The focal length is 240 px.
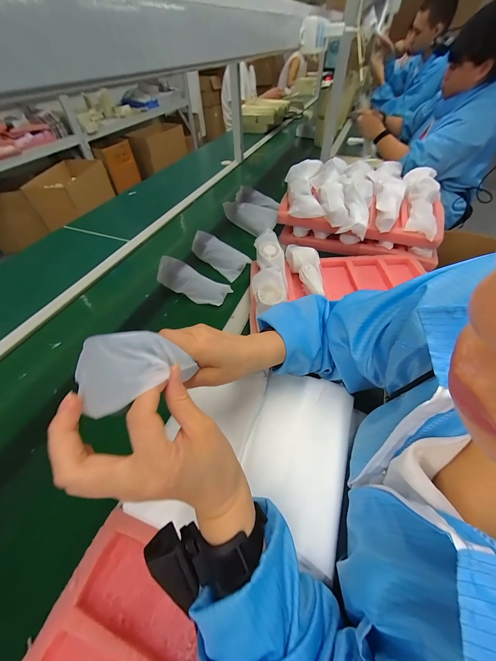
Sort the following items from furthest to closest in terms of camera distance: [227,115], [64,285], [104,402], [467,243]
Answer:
[227,115] → [467,243] → [64,285] → [104,402]

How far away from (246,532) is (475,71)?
4.875 ft

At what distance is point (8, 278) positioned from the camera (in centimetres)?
69.6

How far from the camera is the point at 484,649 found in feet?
0.35

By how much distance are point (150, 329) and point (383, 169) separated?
2.622 ft

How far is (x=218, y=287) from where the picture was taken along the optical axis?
0.59 metres

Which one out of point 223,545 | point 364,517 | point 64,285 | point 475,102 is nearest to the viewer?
point 223,545

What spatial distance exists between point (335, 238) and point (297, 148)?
90.5 cm

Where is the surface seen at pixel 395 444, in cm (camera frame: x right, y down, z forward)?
(13.1, 10.1, 21.6)

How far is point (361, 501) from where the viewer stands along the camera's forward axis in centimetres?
26.0

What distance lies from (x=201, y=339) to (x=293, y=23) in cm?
71.2

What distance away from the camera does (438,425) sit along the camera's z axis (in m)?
0.20

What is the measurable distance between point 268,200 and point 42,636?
101.1cm

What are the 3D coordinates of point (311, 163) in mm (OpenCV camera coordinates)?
(200, -524, 763)

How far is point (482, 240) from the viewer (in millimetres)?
1063

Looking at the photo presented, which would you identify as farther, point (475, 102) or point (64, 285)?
point (475, 102)

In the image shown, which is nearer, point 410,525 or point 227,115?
point 410,525

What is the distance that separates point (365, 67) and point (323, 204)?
1.57 meters

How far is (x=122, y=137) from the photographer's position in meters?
1.91

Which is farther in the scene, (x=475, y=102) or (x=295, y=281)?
(x=475, y=102)

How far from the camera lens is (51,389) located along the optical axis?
0.46 m

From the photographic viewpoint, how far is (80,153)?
1.78m

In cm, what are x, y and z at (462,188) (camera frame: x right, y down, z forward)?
(92.7, -61.2, 104.8)
